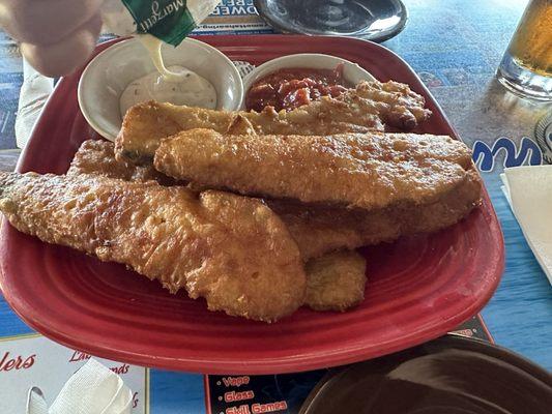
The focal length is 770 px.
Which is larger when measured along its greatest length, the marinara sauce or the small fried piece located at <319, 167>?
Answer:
The small fried piece is bigger in reality.
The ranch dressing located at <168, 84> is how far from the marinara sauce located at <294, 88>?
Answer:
Straight line: 7 cm.
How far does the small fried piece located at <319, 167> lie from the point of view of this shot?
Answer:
Somewhere near 34 cm.
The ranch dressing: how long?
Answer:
It measures roughly 5 cm.
